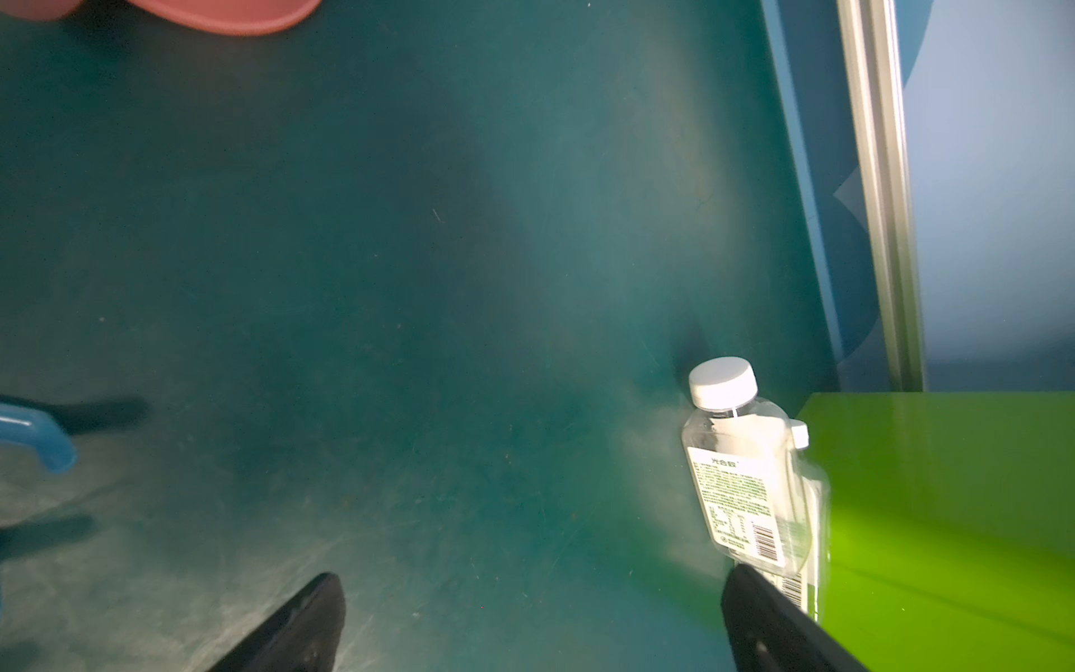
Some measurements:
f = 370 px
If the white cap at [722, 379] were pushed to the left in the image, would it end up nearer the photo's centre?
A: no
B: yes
B
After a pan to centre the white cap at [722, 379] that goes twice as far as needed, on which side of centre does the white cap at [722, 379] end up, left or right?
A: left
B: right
A
